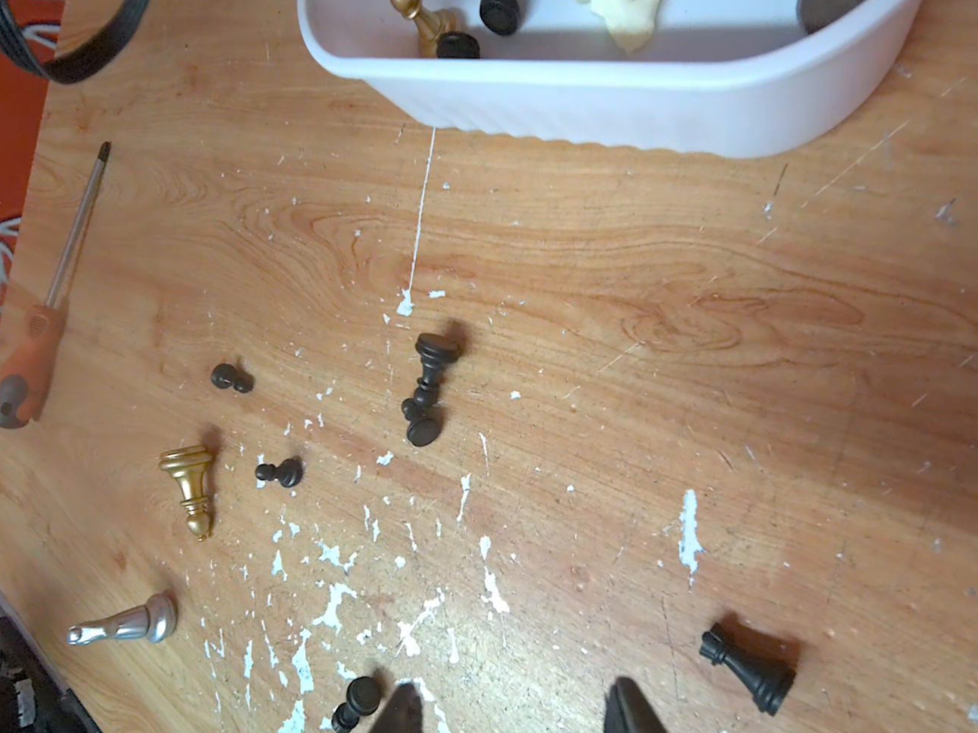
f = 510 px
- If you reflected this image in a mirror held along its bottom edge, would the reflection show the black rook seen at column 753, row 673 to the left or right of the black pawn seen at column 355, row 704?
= right
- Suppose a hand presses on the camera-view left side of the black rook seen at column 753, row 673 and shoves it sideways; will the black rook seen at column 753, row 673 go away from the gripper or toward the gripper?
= away from the gripper
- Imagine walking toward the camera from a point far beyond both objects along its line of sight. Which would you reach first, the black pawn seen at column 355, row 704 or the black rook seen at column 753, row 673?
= the black pawn
